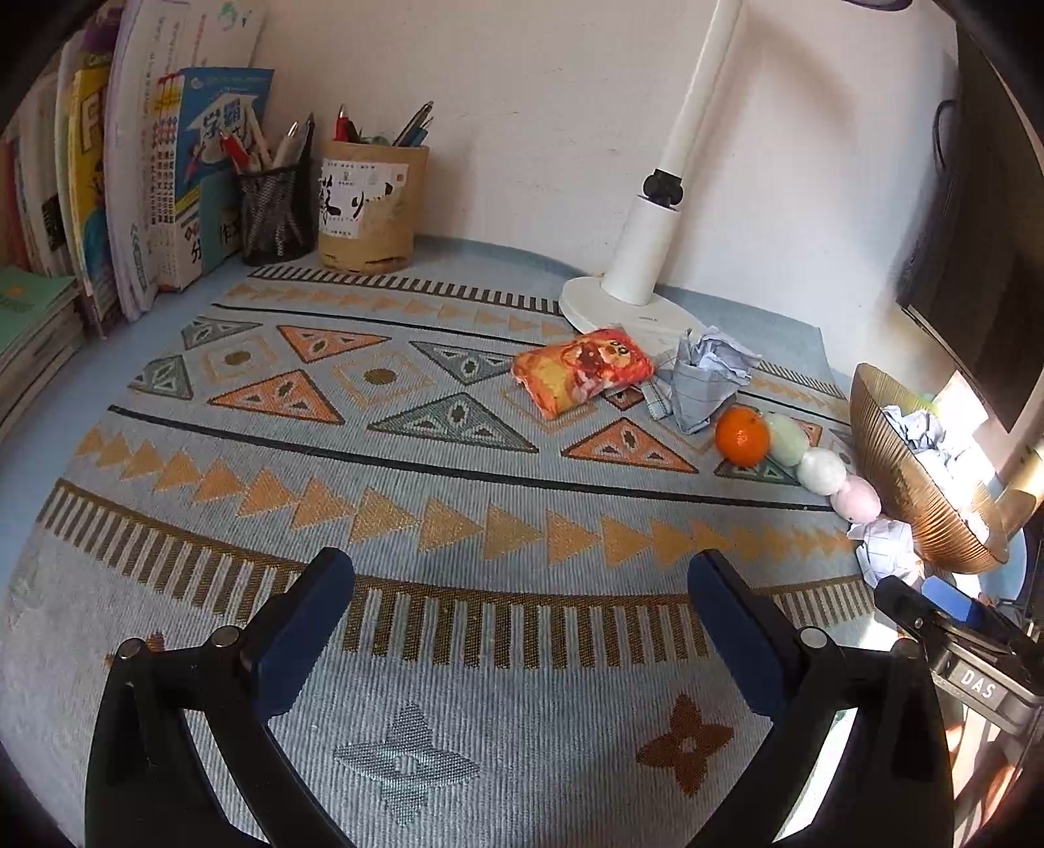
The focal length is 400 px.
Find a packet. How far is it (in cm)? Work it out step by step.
Position in the image: (581, 368)
Endpoints: (571, 339), (594, 397)
Size in pixels = √((594 - 571)² + (397 - 339)²) = 62 px
Physical size ≈ 3.7 cm
Depth = focal length · physical size / size in pixels = 400 · 3.7 / 62 = 23.9 cm
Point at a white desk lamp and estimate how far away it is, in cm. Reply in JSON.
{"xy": [642, 261], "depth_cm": 32.3}
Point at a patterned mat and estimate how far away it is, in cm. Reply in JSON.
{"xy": [425, 483], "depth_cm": 17.2}
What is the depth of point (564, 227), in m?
0.375
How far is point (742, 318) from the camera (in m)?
0.421
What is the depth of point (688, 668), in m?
0.130
